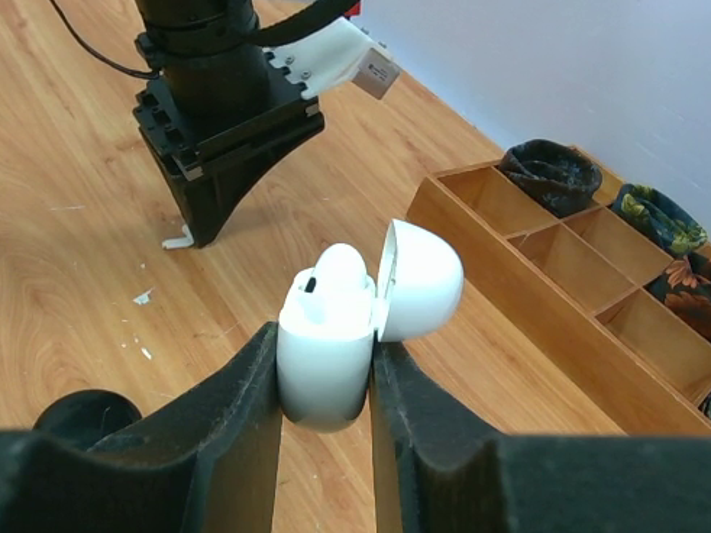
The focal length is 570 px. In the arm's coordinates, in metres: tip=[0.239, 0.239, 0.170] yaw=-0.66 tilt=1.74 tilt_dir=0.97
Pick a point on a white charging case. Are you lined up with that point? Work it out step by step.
White charging case: pixel (332, 325)
Going straight down, the gripper lands at: (327, 336)
Gap right in the image ≈ -0.006 m
Gap up in the image ≈ -0.020 m
Image right, in the arm's axes = (cos(yaw), sin(yaw)) = (cos(-0.66), sin(-0.66)) = (0.790, -0.613)
Image up, in the arm's axes = (-sin(yaw), cos(yaw)) = (0.613, 0.790)
Move = gap right × image right + gap up × image up = -0.006 × (0.790, -0.613) + (-0.020) × (0.613, 0.790) = (-0.017, -0.012) m
Target = tip + move = (0.239, 0.239) + (-0.017, -0.012) = (0.222, 0.227) m
Distance to move = √((-0.017)² + (-0.012)²) = 0.021 m
Lined up (within 0.02 m)? 0.021 ≥ 0.02, so no
